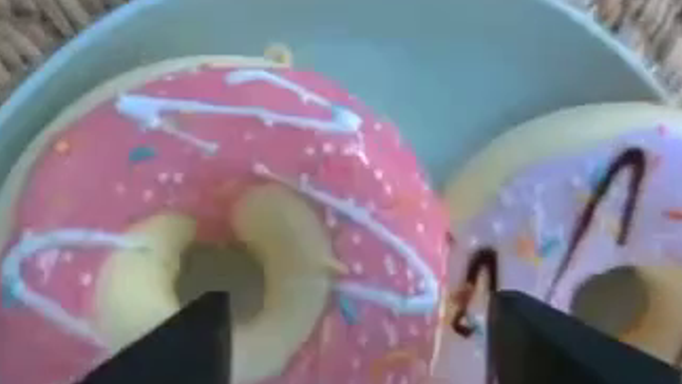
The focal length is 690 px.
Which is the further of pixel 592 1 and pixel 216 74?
pixel 592 1

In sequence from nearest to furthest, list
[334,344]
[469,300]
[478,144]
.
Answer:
[334,344] → [469,300] → [478,144]

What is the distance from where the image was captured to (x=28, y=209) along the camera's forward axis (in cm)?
10.9

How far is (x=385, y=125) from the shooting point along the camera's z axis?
125mm

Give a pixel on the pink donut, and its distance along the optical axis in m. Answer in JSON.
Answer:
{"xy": [349, 338], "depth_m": 0.110}

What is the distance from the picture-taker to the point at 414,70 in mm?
149

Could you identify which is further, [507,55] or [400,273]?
[507,55]

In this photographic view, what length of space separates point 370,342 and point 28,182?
6.2cm

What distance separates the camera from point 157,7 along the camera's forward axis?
0.124m

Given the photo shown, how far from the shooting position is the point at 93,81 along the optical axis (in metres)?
0.123

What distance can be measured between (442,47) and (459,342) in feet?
0.202

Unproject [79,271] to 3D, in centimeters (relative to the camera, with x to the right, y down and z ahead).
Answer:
(-4.2, 1.3, 10.8)

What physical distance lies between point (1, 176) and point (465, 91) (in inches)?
3.77

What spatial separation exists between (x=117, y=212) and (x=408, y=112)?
0.223 feet

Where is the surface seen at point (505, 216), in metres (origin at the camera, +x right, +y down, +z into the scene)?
(0.031, 0.005, 0.132)

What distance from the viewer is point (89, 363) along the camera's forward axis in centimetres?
10.4

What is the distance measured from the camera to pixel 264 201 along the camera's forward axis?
11.8cm

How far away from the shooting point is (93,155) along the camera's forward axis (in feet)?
0.369

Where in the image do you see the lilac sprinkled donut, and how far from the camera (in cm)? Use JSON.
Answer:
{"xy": [653, 292], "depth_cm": 13.9}
